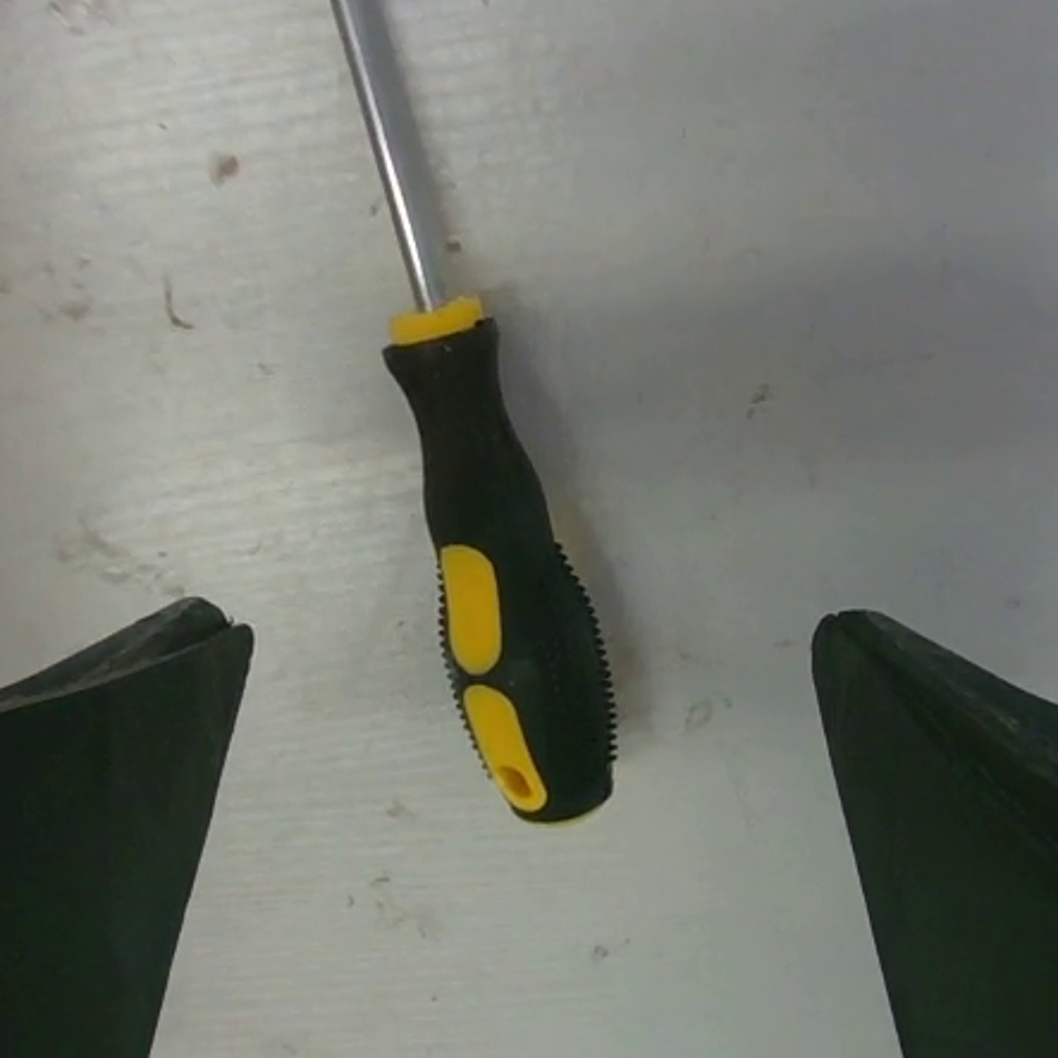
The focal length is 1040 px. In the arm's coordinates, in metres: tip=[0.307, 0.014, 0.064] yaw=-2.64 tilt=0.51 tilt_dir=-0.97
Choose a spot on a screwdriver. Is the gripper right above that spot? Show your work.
Screwdriver: at (519, 634)
Spot straight below the gripper: (537, 513)
Offset right in the picture ≈ -0.003 m
Offset up in the picture ≈ -0.020 m
Picture right, in the arm's axes = (cos(yaw), sin(yaw)) = (cos(-2.64), sin(-2.64)) = (-0.877, -0.481)
Picture up, in the arm's axes = (-sin(yaw), cos(yaw)) = (0.481, -0.877)
Move = offset right × picture right + offset up × picture up = -0.003 × (-0.877, -0.481) + (-0.020) × (0.481, -0.877) = (-0.007, 0.019) m
Goal = tip + move = (0.307, 0.014) + (-0.007, 0.019) = (0.300, 0.033) m
Length of the move = √((-0.007)² + 0.019²) = 0.02025 m
Lined up (within 0.02 m)? 0.02025 ≥ 0.02, so no
